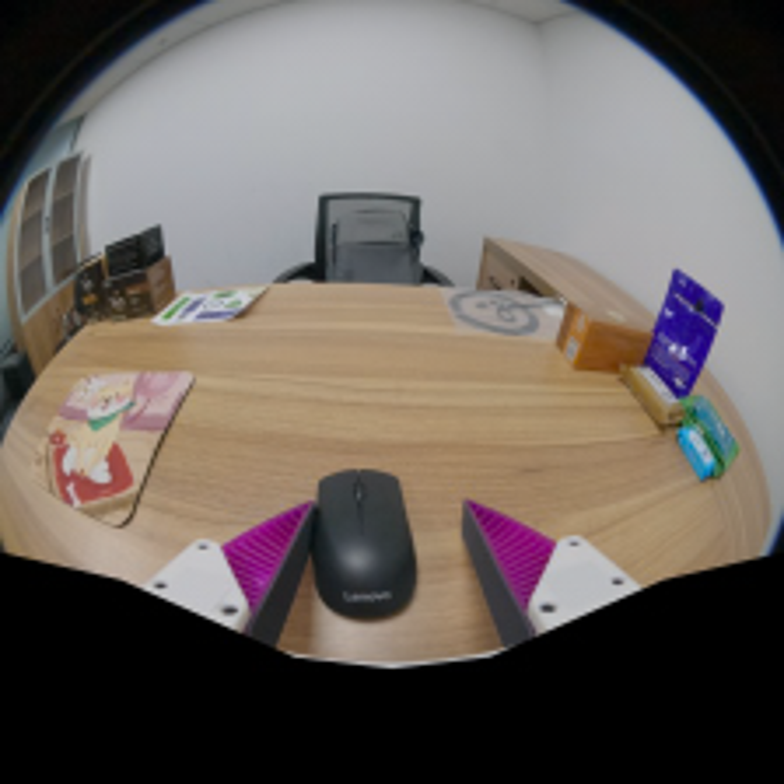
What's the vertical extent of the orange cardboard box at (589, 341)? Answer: 0.073 metres.
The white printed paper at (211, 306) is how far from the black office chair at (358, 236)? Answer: 0.717 metres.
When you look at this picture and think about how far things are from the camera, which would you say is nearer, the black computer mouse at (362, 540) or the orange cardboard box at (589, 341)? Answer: The black computer mouse.
